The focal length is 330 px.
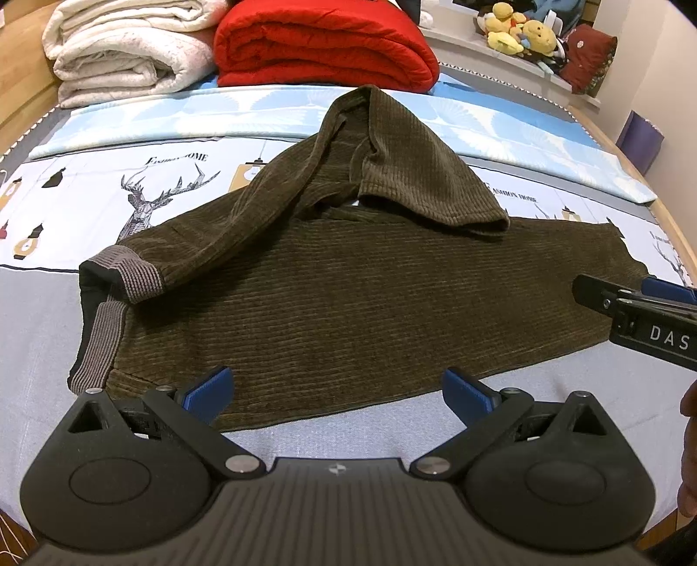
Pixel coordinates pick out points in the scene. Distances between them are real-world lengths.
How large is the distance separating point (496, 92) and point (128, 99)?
1.238 m

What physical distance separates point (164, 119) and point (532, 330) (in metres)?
0.801

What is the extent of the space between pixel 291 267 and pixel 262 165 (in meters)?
0.234

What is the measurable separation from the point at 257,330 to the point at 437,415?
0.654 feet

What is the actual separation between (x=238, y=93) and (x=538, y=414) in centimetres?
85.2

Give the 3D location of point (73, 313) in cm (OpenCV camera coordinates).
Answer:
(-33.4, 2.8, 30.4)

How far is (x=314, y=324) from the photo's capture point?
0.331 meters

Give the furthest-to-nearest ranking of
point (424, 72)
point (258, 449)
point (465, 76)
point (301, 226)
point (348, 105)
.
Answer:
point (465, 76) > point (424, 72) > point (348, 105) > point (301, 226) > point (258, 449)

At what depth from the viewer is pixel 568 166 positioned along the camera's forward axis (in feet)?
2.187

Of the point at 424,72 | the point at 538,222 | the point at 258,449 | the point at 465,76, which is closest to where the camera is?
the point at 258,449

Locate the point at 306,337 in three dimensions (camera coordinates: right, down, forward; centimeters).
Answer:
(-3.3, 4.7, 32.1)

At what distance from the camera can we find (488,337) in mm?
345

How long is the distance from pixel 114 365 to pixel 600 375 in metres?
0.603

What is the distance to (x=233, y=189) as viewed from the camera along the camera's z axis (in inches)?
17.93

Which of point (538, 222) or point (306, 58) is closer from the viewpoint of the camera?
point (538, 222)

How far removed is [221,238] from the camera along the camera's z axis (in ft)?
0.977

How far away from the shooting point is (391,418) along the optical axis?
0.289 metres

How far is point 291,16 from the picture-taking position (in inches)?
20.85

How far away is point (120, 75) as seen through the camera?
0.593 metres

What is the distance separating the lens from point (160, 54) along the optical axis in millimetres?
540

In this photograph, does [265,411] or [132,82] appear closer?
[265,411]

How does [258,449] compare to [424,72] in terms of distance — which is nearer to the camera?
[258,449]

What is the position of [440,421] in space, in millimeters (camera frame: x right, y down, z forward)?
(100, 129, 291)
